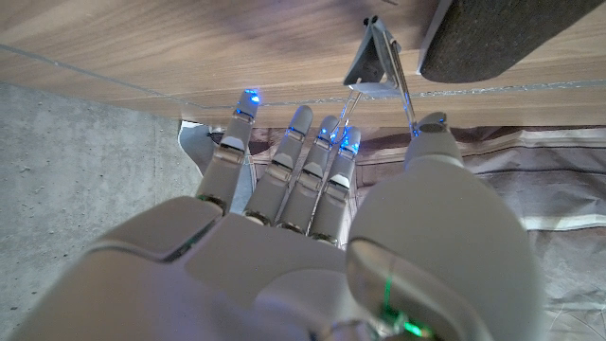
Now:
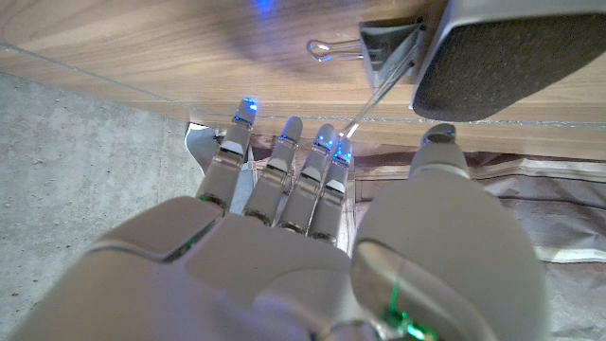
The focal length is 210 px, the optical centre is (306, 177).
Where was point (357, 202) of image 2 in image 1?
[359, 187]
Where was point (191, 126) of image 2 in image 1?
[183, 124]
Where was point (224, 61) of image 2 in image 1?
[218, 37]
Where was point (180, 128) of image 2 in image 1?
[172, 126]
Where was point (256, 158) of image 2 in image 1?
[252, 152]
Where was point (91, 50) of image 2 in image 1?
[72, 37]
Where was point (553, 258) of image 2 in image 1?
[555, 226]
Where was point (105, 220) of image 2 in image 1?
[102, 225]
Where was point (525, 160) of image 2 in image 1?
[523, 132]
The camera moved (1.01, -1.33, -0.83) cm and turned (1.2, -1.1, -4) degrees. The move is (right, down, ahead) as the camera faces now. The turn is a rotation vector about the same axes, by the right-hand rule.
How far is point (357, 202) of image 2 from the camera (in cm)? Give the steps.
Match in image 1: (359, 187)
Lens distortion: small
Without the rotation = (359, 187) rotated by (-1.2, 1.1, 4) degrees = (362, 195)
Shift in y = 195 − 202 = -7 px, too small to triangulate
Depth by eye ≈ 53.3 cm
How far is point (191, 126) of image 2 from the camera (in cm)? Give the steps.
Match in image 1: (183, 124)
Lens distortion: small
Without the rotation = (183, 124) rotated by (-1.2, 1.1, 4) degrees = (193, 121)
Shift in y = 121 − 126 = -5 px, too small to triangulate
Depth by eye ≈ 66.5 cm
